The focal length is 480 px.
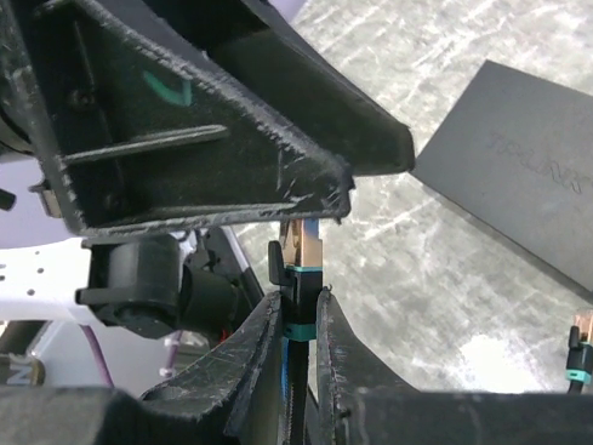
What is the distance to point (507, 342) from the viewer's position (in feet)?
0.98

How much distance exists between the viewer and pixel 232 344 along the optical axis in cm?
10.0

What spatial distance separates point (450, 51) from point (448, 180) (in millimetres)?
135

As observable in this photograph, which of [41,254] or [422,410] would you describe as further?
[41,254]

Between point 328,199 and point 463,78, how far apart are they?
32.0 cm

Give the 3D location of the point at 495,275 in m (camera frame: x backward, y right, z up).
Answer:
(-0.318, 0.135, -0.036)

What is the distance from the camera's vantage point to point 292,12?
0.62 metres

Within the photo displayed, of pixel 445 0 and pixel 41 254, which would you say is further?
pixel 445 0

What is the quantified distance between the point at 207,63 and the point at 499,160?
9.78 inches

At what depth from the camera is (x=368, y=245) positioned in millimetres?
401

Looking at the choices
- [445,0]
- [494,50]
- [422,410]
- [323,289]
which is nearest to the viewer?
[422,410]

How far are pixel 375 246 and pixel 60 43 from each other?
0.30 m

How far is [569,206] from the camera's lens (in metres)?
0.28

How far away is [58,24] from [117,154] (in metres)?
0.04

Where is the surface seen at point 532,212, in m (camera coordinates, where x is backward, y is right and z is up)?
(-0.290, 0.147, 0.006)

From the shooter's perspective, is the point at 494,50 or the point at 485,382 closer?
the point at 485,382

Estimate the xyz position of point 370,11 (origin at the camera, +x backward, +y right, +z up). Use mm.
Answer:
(-493, 76, 215)

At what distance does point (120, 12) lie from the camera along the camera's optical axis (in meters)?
0.12

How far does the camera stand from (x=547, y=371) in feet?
0.91

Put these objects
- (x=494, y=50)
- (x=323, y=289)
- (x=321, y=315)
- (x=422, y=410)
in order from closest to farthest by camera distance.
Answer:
1. (x=422, y=410)
2. (x=321, y=315)
3. (x=323, y=289)
4. (x=494, y=50)

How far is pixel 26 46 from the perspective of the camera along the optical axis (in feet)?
0.41

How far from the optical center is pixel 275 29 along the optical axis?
0.508ft

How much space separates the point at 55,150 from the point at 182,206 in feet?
0.12
